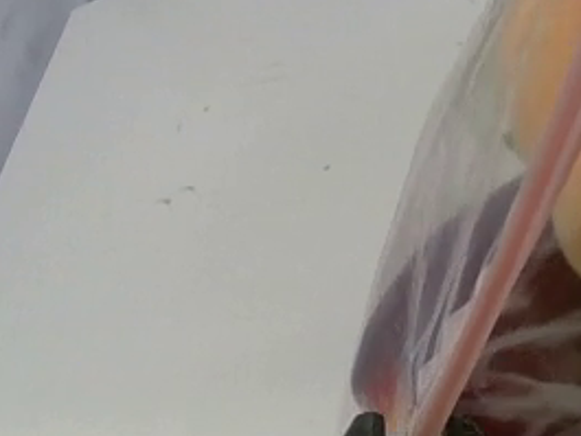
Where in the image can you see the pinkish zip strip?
(575, 130)

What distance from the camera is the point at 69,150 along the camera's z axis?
641 millimetres

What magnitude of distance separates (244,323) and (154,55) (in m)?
0.272

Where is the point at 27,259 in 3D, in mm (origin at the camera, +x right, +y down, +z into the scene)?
(-170, 30, 597)

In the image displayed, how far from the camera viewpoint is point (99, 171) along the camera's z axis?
600mm

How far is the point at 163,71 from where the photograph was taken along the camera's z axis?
2.031 ft

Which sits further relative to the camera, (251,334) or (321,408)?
(251,334)

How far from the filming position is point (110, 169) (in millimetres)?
593

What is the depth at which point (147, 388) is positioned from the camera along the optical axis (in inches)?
17.75

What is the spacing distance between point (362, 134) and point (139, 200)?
16.6cm

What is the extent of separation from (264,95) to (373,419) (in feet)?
1.317

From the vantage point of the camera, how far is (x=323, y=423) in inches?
14.28

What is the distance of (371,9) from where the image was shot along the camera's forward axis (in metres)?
0.506

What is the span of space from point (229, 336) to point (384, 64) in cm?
16.7

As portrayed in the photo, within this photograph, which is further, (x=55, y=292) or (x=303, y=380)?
(x=55, y=292)

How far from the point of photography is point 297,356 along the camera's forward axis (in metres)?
0.396

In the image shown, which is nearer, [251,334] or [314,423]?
[314,423]

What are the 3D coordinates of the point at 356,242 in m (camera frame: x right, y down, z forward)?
(0.032, 0.012, 0.411)
